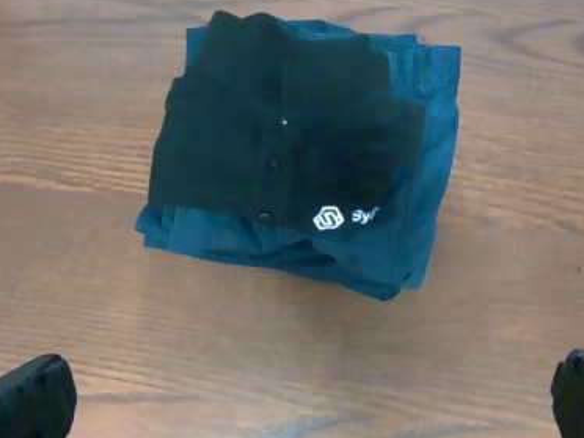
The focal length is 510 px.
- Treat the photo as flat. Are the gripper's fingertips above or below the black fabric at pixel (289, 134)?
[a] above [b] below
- b
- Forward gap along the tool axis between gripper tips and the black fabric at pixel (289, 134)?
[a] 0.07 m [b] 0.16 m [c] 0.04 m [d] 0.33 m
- d
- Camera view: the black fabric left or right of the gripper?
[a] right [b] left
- b
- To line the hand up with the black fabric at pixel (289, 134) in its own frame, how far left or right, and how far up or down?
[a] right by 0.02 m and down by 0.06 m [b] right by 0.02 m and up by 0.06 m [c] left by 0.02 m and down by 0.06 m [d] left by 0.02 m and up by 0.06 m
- c
